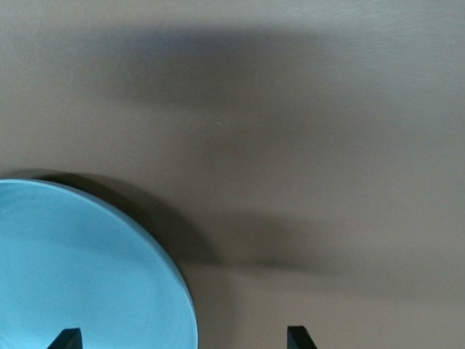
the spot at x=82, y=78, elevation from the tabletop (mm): 0
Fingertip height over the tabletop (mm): 64
